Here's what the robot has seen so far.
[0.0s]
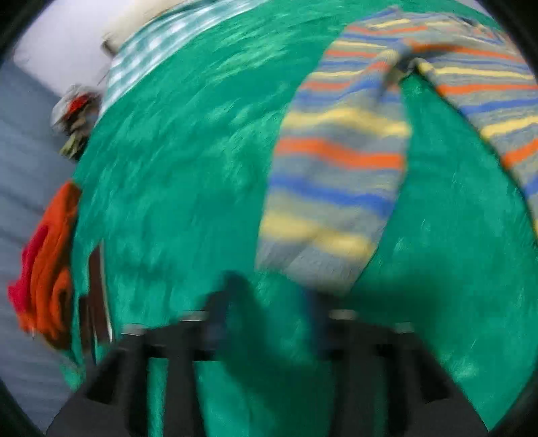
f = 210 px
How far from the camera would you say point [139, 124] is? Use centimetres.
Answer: 28.7 cm.
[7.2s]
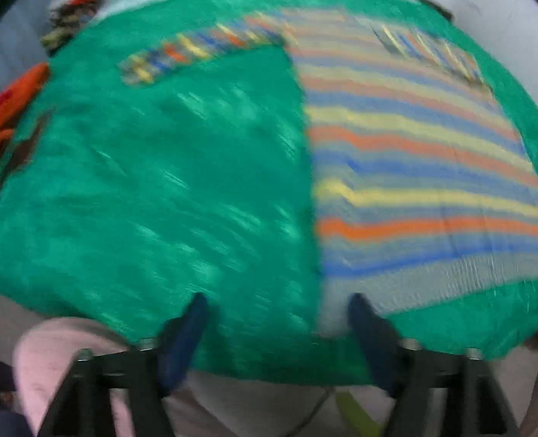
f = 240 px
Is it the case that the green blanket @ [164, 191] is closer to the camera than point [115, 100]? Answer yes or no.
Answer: Yes.
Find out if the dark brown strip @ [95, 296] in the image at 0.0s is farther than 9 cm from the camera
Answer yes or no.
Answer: Yes.
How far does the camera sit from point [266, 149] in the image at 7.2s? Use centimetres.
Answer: 16.3 cm.
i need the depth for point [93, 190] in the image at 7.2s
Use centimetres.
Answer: 15.6 cm.
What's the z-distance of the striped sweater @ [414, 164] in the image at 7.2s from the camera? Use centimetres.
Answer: 15.8 cm.
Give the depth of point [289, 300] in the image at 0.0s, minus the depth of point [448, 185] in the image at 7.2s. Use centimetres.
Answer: -5.3 cm.
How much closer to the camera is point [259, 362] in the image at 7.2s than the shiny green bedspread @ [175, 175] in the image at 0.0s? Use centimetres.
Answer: 5.8 cm.
